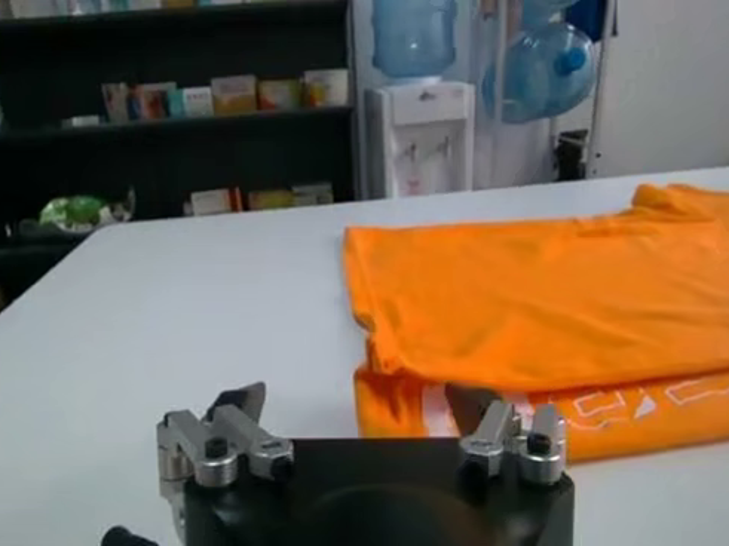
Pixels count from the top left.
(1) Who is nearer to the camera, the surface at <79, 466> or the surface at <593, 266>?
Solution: The surface at <79, 466>.
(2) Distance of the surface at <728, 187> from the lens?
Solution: 631 millimetres.
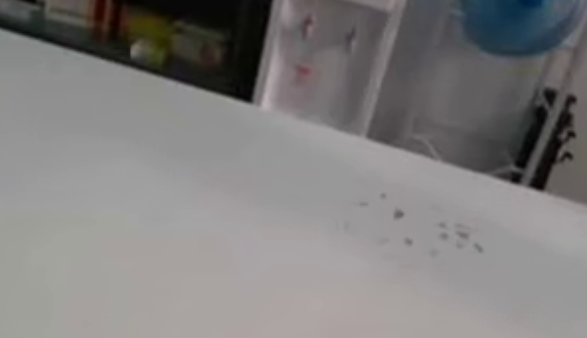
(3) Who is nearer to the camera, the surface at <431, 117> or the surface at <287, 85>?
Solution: The surface at <287, 85>.
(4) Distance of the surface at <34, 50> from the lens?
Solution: 673 millimetres.
